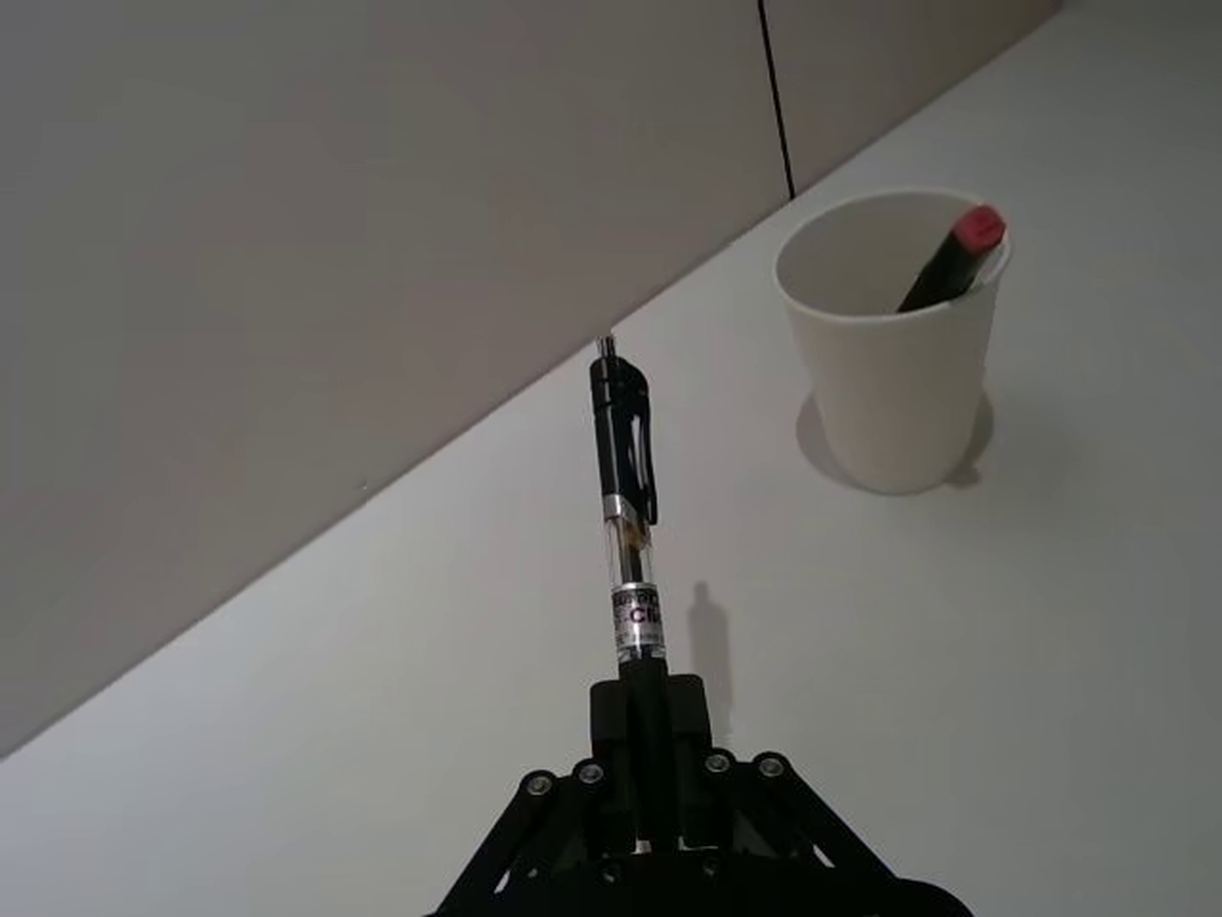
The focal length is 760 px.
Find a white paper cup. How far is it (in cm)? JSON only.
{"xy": [898, 381], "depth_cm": 28.0}
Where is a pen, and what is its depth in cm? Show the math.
Location: (978, 230)
Edge pixels: (926, 307), (993, 209)
Size in pixels = sqrt((993 - 926)**2 + (307 - 209)**2) = 119 px
Physical size ~ 3.8 cm
Distance from the camera = focal length * physical size / size in pixels = 760 * 3.8 / 119 = 24.3 cm
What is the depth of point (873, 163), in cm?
48.1
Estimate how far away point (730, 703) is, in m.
0.272
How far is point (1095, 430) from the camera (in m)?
0.306
